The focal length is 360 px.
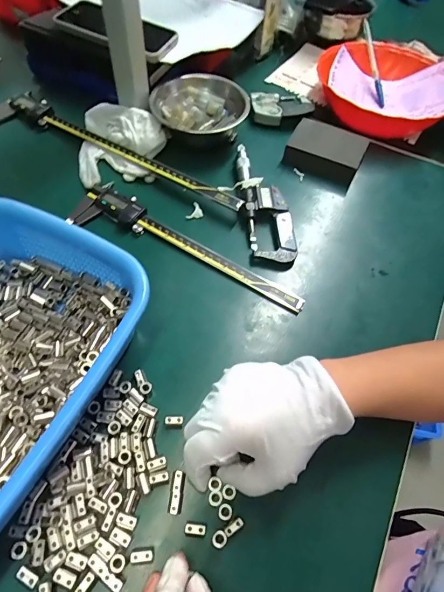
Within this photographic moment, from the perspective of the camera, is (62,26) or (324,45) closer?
(62,26)

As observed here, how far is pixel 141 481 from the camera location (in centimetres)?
27.6

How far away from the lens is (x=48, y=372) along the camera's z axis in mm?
297

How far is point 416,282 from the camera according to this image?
40.0 cm

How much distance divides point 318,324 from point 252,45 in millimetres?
530

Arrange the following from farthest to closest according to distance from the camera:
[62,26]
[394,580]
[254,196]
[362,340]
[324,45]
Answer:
1. [324,45]
2. [62,26]
3. [254,196]
4. [362,340]
5. [394,580]

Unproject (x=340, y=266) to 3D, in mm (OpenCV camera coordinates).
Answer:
(133, -33, 407)

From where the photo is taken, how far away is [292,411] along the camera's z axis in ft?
0.829

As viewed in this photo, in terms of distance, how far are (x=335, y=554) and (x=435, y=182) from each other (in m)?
0.463

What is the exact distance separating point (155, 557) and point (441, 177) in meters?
0.553

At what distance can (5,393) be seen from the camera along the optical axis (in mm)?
299

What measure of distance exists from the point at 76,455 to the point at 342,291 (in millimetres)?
294

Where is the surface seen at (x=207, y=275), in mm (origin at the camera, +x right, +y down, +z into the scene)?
(-16, -22, 387)

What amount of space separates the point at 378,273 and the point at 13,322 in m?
0.377

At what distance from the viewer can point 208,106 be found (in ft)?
1.606

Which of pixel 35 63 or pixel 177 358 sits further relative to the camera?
pixel 35 63

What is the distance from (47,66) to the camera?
52.6 centimetres

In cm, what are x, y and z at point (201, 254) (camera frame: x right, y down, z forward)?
(-2.2, -4.5, 39.7)

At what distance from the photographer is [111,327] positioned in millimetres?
321

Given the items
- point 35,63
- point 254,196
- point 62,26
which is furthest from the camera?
point 35,63

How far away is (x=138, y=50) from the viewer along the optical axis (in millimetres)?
429

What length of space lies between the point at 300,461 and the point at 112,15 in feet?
1.564

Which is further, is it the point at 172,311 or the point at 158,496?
the point at 172,311
